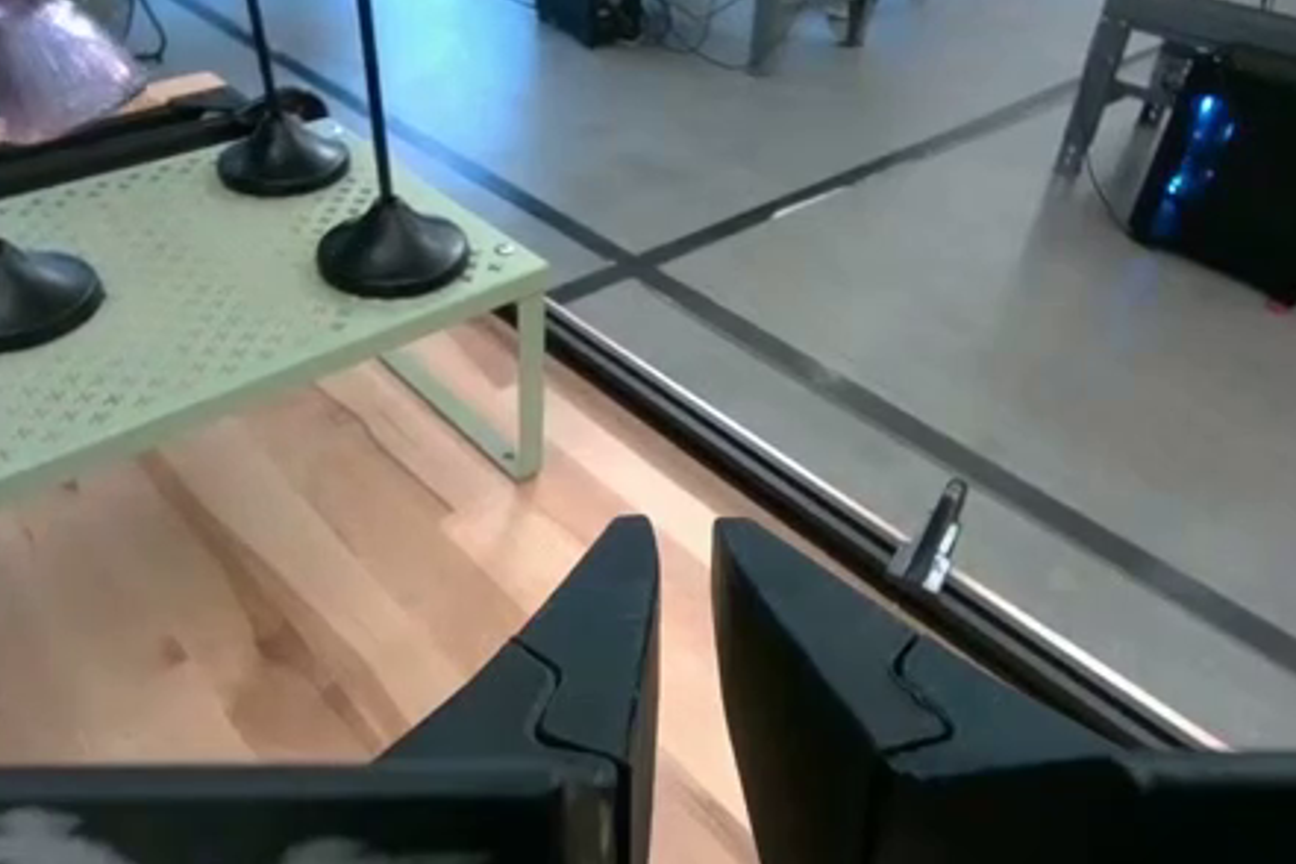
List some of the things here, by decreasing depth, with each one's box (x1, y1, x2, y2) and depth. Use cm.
1. black round base stand: [217, 103, 350, 197]; 48.5 cm
2. silver metal clamp: [888, 479, 970, 594]; 44.9 cm
3. black round base stand: [317, 197, 470, 297]; 41.6 cm

